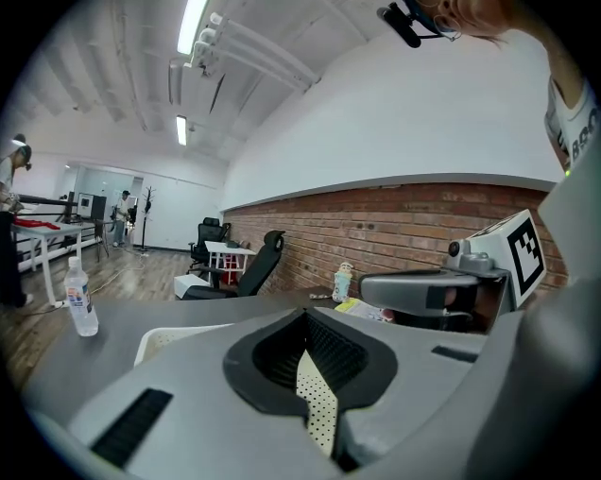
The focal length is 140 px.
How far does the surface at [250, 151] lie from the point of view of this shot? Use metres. 2.423 m
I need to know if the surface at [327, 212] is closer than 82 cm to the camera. no
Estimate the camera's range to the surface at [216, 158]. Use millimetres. 3906 mm
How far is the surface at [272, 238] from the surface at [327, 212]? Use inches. 18.8 in
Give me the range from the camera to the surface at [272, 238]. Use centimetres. 114.0 cm
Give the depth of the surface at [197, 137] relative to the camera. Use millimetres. 2827 mm
